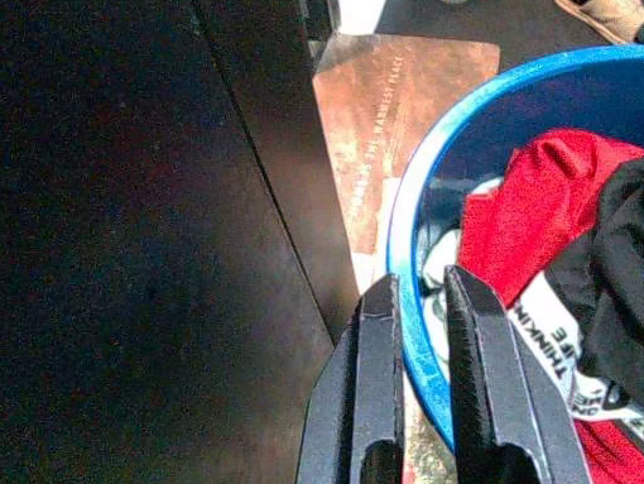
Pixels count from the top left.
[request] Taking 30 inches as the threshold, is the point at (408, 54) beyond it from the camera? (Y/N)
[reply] Y.
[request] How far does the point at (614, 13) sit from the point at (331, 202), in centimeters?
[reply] Approximately 84.5 centimeters.
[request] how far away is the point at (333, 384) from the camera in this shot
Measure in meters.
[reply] Approximately 0.081 meters.
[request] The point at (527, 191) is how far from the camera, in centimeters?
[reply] Approximately 31.5 centimeters.
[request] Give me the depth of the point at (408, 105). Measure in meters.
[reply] Approximately 0.955 meters.
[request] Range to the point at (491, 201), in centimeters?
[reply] Approximately 32.0 centimeters.
